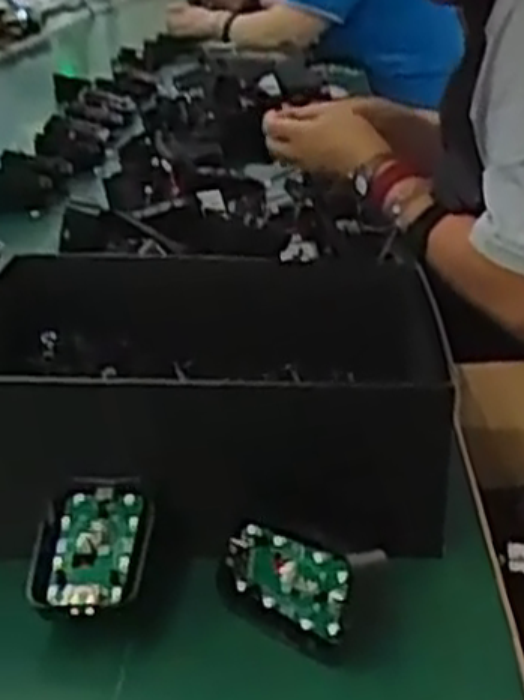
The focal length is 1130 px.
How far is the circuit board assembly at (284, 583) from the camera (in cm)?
46.5
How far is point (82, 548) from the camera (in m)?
0.467
